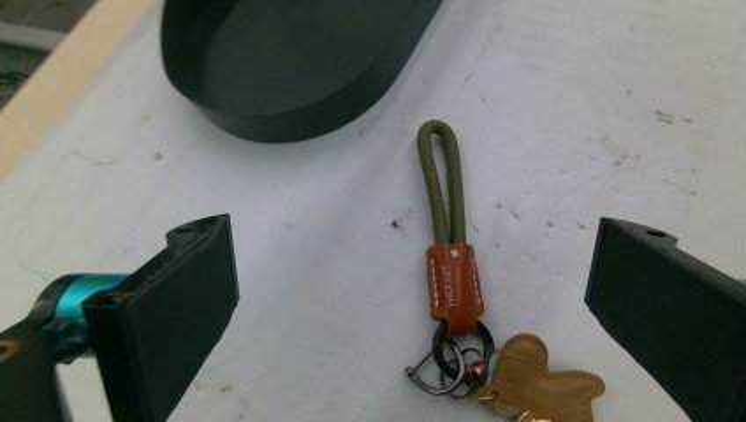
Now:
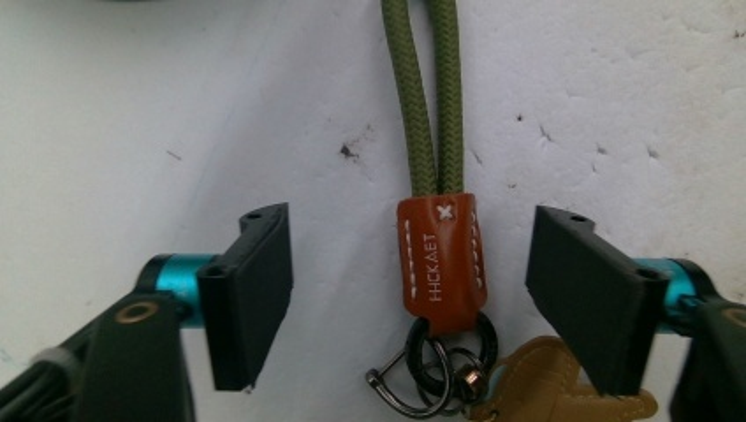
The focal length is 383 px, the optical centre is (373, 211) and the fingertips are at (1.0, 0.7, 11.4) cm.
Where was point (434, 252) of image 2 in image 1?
[448, 276]
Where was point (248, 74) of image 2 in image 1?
[338, 182]
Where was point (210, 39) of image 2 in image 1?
[317, 163]
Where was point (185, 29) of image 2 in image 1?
[304, 158]
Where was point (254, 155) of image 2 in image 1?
[338, 226]
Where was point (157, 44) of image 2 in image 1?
[286, 166]
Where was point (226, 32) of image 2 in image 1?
[327, 160]
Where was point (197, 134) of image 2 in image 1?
[305, 214]
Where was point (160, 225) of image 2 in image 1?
[273, 268]
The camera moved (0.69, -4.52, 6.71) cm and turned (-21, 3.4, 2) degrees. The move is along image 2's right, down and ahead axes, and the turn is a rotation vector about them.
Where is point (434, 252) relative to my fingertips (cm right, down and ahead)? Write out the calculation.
In image 1: (448, 276)
Lens distortion: small
Corrected for the turn = (448, 276) rotated by (21, -3.4, -2) degrees = (425, 132)
Parallax in y = 132 − 252 = -120 px
Pixels from centre = 132 − 211 = -79 px
Depth = (focal length × move down − pixels from centre × move ahead) / parallax = (383 × (-4.52) − (-79) × 6.71) / (-120) = (-1731.16 − (-530.09)) / (-120) = -1201.07 / (-120) = 10.0 cm
Right of the camera = (x − centre x) × depth / focal length = (434 − 373) × 10.0 / 383 = 1.6 cm
Down from the camera = (y − centre y) × depth / focal length = (252 − 211) × 10.0 / 383 = 1.1 cm
Offset = (right, down, depth) − fingertips = (1.6, 1.1, 10.0) − (1.0, 0.7, 11.4) = (0.6, 0.4, -1.4) cm
Between the fingers? yes
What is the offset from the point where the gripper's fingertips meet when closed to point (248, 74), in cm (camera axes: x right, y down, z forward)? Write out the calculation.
In image 1: (338, 182)
Lens distortion: small
Corrected for the turn = (338, 182) rotated by (21, -3.4, -2) degrees = (306, 31)
Parallax in x = 306 − 248 = 58 px
Pixels from centre = 306 − 373 = -67 px
Depth = (focal length × move right − pixels from centre × move ahead) / parallax = (383 × 0.69 − (-67) × 6.71) / 58 = (264.27 − (-449.57)) / 58 = 713.84 / 58 = 12.3 cm
Right of the camera = (x − centre x) × depth / focal length = (248 − 373) × 12.3 / 383 = -4.0 cm
Down from the camera = (y − centre y) × depth / focal length = (74 − 211) × 12.3 / 383 = -4.4 cm
Offset = (right, down, depth) − fingertips = (-4.0, -4.4, 12.3) − (1.0, 0.7, 11.4) = (-5.0, -5.1, 0.9) cm
Between the fingers? no
